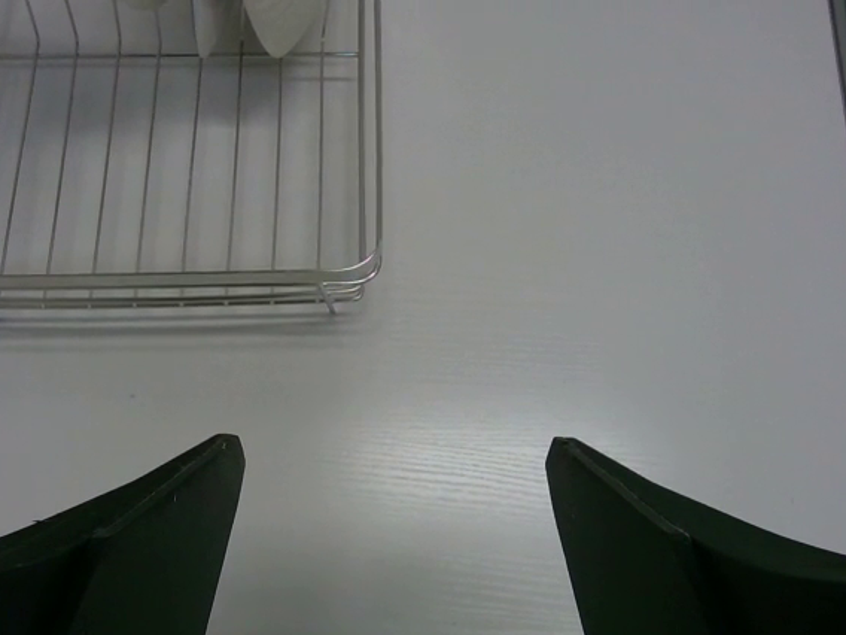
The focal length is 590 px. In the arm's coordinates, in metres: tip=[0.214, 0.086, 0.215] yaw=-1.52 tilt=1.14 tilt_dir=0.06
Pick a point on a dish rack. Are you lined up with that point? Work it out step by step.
Dish rack: at (106, 167)
Where the gripper would land if it went straight down: (400, 503)
Offset right in the image ~ -0.216 m
Offset up in the image ~ 0.242 m
Image right, in the arm's axes = (cos(yaw), sin(yaw)) = (cos(-1.52), sin(-1.52)) = (0.051, -0.999)
Image up, in the arm's axes = (-sin(yaw), cos(yaw)) = (0.999, 0.051)
Move = offset right * image right + offset up * image up = -0.216 * (0.051, -0.999) + 0.242 * (0.999, 0.051) = (0.231, 0.228) m
Goal = tip + move = (0.214, 0.086) + (0.231, 0.228) = (0.445, 0.314) m
Distance to move = sqrt(0.231**2 + 0.228**2) = 0.325 m
Lined up (within 0.02 m)? 0.325 >= 0.02, so no
